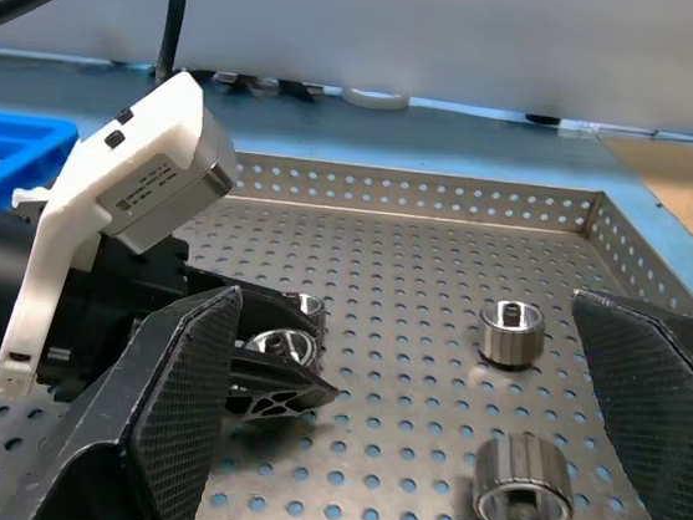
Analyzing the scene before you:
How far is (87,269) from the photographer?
0.151 metres

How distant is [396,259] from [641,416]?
260mm

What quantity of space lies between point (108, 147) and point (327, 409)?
0.143 metres

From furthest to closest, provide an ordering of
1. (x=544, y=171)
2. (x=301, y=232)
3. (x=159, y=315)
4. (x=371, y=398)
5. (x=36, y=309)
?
(x=544, y=171) → (x=301, y=232) → (x=371, y=398) → (x=36, y=309) → (x=159, y=315)

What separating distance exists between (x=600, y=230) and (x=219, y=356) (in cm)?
37.4

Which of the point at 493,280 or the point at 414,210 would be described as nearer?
the point at 493,280

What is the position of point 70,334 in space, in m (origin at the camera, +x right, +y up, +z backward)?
(-0.086, -0.023, -0.152)

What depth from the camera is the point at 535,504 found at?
181 millimetres

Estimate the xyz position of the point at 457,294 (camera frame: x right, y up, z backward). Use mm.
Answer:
(70, -22, -309)

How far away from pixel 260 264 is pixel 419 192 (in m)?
0.149

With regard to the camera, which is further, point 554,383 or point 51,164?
point 51,164

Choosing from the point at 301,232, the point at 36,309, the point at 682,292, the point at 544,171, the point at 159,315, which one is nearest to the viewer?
the point at 159,315

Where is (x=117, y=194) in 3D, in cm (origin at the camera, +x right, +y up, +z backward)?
(-6.3, 1.8, -13.3)

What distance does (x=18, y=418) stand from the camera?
202 millimetres

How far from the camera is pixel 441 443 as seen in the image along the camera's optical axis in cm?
21.1

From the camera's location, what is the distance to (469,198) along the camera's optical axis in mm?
395

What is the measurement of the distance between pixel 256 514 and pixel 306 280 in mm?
151

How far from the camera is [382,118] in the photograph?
1.984 feet

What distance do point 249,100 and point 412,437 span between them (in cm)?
51.3

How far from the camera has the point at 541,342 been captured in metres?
0.257

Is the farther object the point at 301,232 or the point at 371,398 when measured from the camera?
the point at 301,232

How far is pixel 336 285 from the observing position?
0.999ft

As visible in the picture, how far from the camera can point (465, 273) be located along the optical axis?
0.331 meters
